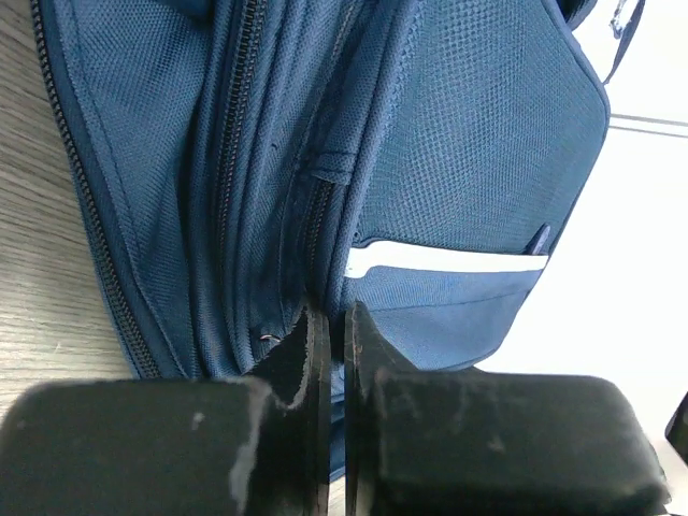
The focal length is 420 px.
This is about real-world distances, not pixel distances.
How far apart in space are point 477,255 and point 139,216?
14.0 centimetres

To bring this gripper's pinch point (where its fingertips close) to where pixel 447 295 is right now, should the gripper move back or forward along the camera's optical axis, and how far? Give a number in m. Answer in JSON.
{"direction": "forward", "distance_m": 0.046}

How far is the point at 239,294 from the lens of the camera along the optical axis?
0.140 metres

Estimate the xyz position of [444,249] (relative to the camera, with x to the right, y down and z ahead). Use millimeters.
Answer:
(41, -4, 174)

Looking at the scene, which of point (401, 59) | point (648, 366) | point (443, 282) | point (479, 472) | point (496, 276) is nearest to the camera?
point (479, 472)

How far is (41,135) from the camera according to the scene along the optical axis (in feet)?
0.391

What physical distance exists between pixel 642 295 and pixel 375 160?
2.295 feet

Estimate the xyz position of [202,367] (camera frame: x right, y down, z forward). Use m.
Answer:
(-0.051, 0.038, 0.151)

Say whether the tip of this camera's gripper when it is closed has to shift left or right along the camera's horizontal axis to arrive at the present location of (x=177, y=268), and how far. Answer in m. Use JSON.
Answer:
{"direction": "left", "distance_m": 0.052}

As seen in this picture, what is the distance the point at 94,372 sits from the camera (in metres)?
0.156

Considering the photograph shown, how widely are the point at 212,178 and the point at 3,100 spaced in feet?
0.182

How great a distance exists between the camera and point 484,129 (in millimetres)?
154

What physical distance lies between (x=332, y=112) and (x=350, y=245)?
40 millimetres

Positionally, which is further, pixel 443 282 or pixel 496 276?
pixel 496 276

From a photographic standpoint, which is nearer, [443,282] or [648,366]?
[443,282]

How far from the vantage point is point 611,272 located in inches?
26.12

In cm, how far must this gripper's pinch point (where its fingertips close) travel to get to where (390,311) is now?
3.0

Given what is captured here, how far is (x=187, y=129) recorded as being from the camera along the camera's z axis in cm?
12.8

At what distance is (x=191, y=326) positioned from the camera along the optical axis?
147mm

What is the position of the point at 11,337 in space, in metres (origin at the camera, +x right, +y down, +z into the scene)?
(-0.103, 0.024, 0.129)

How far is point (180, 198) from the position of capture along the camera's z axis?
136mm

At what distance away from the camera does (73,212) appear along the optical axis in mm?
133

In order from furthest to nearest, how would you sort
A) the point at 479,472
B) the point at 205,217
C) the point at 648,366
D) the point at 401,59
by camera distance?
1. the point at 648,366
2. the point at 205,217
3. the point at 401,59
4. the point at 479,472

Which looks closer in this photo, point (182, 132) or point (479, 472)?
point (479, 472)

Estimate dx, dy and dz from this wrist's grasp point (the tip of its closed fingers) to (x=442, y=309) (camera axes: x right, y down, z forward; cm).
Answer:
(5.0, 0.5, 5.1)

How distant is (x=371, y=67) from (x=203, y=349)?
10.7cm

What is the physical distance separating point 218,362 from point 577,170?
0.689ft
